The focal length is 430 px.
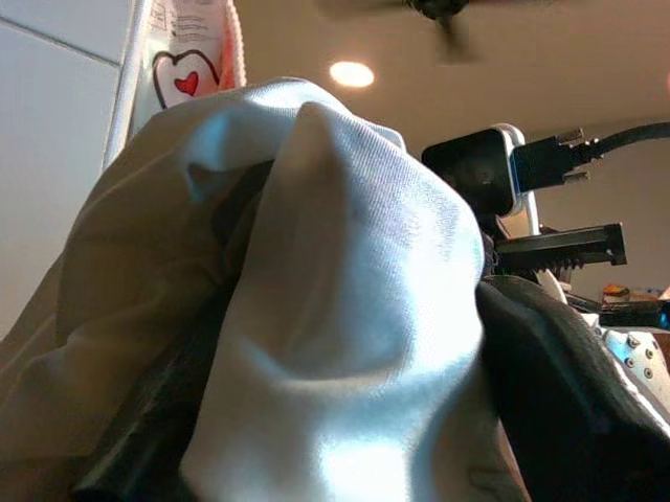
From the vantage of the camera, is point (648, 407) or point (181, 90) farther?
point (181, 90)

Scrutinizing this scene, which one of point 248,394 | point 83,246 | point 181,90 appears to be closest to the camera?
point 248,394

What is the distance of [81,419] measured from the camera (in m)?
0.075

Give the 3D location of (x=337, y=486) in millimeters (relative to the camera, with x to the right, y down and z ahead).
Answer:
(0, 31, 56)

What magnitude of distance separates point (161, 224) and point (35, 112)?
25.3 centimetres

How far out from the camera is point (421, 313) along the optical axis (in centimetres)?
6.8

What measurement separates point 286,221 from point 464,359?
38 millimetres

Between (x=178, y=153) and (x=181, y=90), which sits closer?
(x=178, y=153)

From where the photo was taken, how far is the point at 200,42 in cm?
41.2

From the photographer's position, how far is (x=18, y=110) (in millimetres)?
260

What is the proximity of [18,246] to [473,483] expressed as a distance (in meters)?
0.301

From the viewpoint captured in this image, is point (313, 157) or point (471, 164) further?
point (471, 164)

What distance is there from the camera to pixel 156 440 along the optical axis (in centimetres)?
5.8

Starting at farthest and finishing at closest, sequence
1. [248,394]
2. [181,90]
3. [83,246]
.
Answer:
[181,90] > [83,246] > [248,394]

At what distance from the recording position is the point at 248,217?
8.6cm

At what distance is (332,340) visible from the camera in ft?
0.201

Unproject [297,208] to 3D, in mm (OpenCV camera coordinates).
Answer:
(-6, -7, 71)

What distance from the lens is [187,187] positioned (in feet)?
0.259

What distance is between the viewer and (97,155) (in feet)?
0.956

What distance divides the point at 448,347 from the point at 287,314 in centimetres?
2.7

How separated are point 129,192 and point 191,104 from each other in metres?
0.021

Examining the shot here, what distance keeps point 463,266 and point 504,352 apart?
0.017 m

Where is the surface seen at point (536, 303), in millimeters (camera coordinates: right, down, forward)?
(36, 9, 76)
